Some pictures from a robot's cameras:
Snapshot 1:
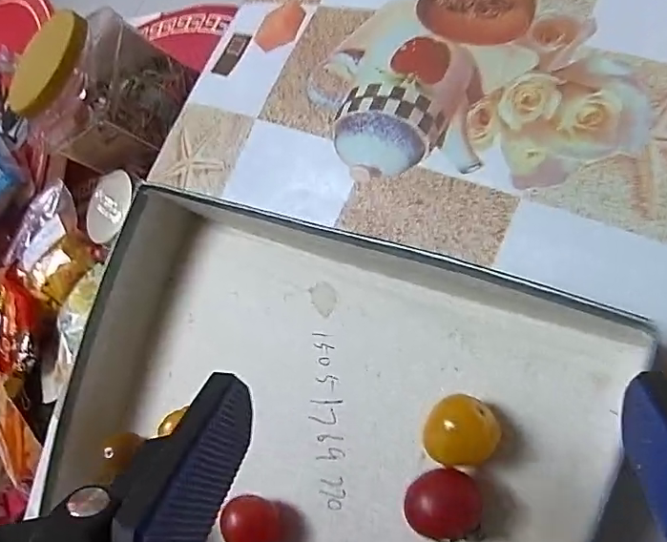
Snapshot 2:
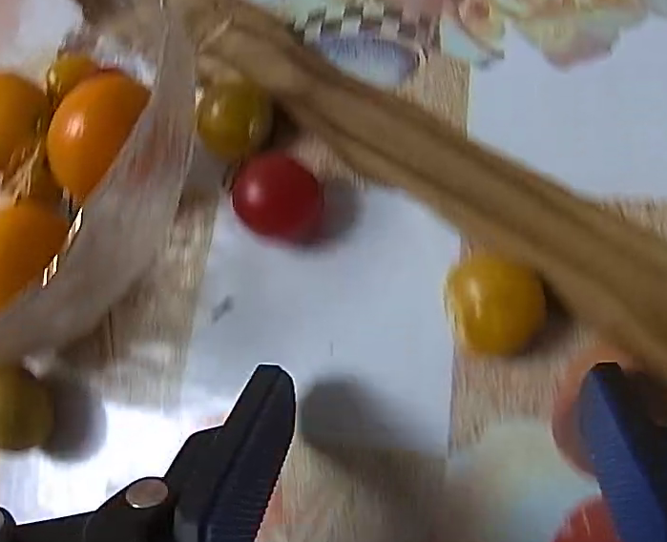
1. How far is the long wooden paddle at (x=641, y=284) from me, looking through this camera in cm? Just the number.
11
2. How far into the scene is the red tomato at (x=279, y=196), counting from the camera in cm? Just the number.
14
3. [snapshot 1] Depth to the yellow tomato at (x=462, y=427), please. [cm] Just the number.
16
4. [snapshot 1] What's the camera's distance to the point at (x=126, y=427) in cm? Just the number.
26
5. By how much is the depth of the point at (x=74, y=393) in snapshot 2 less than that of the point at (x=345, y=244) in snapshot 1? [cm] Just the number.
4
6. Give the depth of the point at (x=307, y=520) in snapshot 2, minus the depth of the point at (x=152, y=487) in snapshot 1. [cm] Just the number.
4
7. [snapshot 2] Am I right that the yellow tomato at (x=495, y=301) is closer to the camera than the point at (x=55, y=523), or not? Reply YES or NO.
NO
